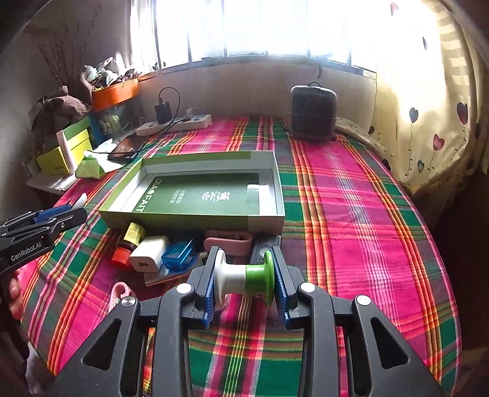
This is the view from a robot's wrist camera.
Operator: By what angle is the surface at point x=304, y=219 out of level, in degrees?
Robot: 0 deg
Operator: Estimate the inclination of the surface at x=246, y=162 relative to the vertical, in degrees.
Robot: 4 deg
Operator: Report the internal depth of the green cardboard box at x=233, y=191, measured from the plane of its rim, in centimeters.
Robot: 3.3 cm
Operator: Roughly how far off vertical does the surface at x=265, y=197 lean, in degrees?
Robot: 89 deg
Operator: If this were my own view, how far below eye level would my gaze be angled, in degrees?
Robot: 40 deg
